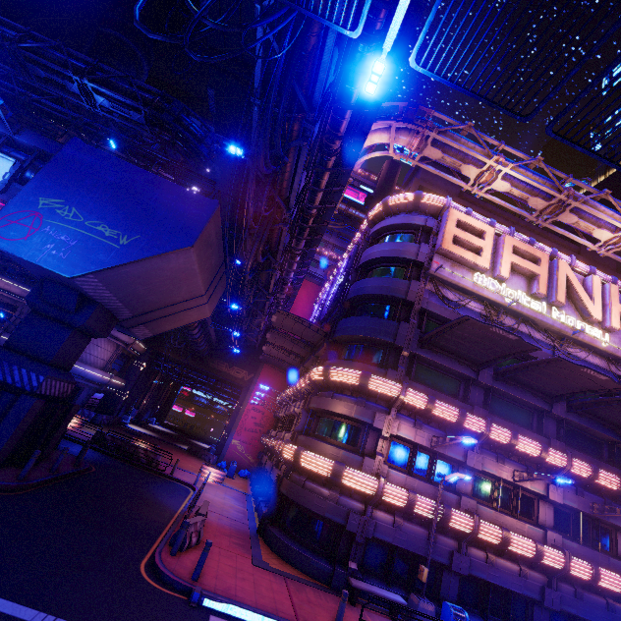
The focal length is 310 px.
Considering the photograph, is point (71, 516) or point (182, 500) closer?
point (71, 516)

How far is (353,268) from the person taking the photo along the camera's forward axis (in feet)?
77.7

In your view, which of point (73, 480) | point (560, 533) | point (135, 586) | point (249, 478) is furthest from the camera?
point (249, 478)

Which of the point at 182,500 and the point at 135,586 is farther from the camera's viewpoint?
the point at 182,500

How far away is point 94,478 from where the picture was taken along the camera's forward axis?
16115mm

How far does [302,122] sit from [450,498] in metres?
18.4

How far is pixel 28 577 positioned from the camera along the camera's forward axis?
747 cm

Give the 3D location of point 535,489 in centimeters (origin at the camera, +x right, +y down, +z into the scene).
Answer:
(1213, 968, 1696)

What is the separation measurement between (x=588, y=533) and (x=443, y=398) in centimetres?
1090

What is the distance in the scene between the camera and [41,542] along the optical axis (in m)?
9.00

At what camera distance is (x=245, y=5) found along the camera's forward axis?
12.6 metres

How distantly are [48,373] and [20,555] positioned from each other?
7892 millimetres

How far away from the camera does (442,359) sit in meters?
18.5

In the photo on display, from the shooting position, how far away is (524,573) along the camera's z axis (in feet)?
50.2

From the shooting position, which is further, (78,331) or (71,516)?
(78,331)

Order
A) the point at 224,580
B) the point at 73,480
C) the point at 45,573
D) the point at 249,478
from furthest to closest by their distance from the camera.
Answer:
the point at 249,478 > the point at 73,480 > the point at 224,580 > the point at 45,573

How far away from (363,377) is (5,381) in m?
16.1

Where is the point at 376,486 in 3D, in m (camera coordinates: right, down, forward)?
(3.06, 8.14, 14.50)

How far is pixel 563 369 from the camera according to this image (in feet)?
52.2

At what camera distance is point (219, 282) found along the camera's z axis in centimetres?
2188

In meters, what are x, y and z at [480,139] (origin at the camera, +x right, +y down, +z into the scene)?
(10.50, -10.57, 19.41)

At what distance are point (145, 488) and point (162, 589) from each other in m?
10.1

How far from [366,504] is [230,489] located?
14.8 metres
